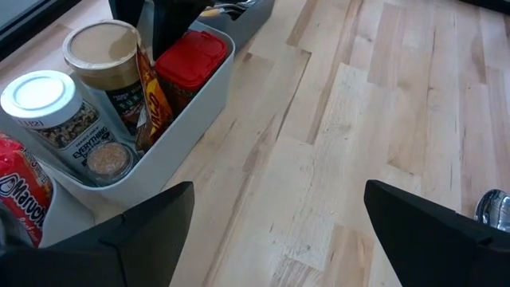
The white round lid seen at (41, 100) sits 17 cm from the gripper's fingertips.
To center the brown packet seen at (156, 115) on the tool axis, the gripper moves 10 cm left and 1 cm up.
Depth-wise, along the approach, the brown packet seen at (156, 115) lies in front of the fingers by 12 cm.
